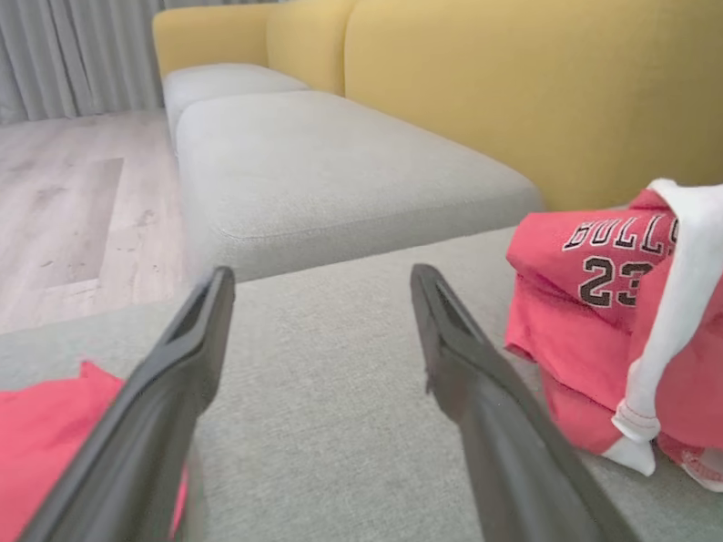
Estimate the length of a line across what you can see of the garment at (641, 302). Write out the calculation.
Real size ≈ 14.3 cm
Edges: (638, 469), (643, 191)
Size in the image = sqrt((643 - 638)^2 + (469 - 191)^2) = 278 px
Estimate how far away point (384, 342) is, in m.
0.314
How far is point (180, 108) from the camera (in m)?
1.610
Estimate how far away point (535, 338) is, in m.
0.254
